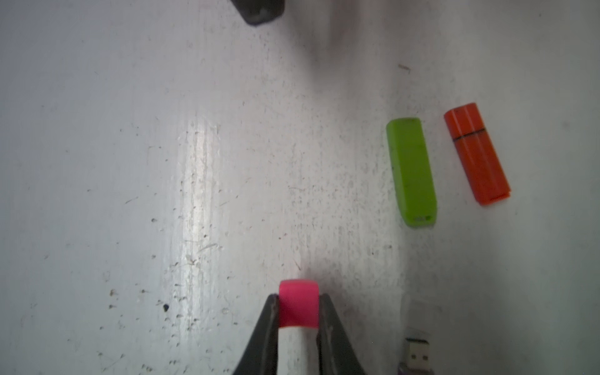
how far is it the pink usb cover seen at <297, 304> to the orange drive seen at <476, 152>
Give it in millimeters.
Estimated: 126 mm.
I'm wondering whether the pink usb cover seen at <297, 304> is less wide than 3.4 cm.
Yes.
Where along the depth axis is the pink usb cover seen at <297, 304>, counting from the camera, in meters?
Looks like 0.090 m.
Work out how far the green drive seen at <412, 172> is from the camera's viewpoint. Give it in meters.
I'd say 0.119 m.
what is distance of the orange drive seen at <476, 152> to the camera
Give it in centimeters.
12.2 cm.
